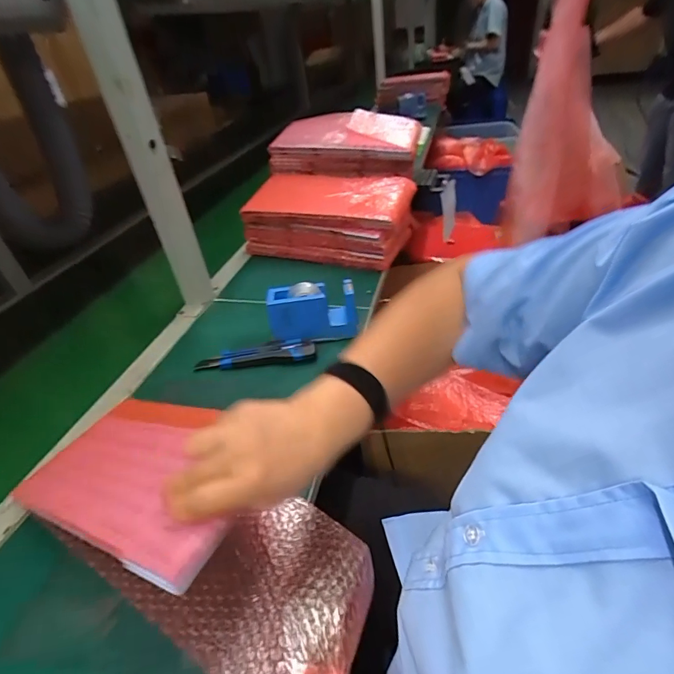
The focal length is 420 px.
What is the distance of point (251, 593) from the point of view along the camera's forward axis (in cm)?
36.3

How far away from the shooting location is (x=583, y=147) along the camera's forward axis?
5.252ft

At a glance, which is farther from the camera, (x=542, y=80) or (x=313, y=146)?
(x=542, y=80)

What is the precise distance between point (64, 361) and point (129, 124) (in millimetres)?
467

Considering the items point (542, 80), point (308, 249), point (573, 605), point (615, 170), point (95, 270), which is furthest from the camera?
point (615, 170)

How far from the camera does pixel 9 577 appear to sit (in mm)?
391

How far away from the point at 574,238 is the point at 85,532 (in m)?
0.468

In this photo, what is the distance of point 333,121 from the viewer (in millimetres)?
943

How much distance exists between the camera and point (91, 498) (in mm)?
391

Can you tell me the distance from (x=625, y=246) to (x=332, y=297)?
0.587m

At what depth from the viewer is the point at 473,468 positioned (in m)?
0.290

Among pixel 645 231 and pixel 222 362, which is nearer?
pixel 645 231

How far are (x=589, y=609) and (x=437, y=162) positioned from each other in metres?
2.570

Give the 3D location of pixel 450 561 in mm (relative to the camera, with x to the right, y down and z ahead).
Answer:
(69, 137, 257)

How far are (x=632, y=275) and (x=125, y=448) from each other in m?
0.478

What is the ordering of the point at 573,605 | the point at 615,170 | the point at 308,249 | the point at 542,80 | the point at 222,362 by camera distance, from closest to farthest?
the point at 573,605
the point at 222,362
the point at 308,249
the point at 542,80
the point at 615,170

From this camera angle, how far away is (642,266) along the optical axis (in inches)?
9.98

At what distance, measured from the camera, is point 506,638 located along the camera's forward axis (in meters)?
0.196

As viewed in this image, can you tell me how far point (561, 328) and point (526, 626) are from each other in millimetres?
193

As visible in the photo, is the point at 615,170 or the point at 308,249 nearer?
the point at 308,249

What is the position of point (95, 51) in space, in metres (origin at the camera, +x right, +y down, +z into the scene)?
(-0.300, -0.355, 0.522)

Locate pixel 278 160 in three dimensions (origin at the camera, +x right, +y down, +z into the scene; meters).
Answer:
(-0.131, -0.397, 0.942)

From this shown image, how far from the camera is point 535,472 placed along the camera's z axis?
23.8 cm
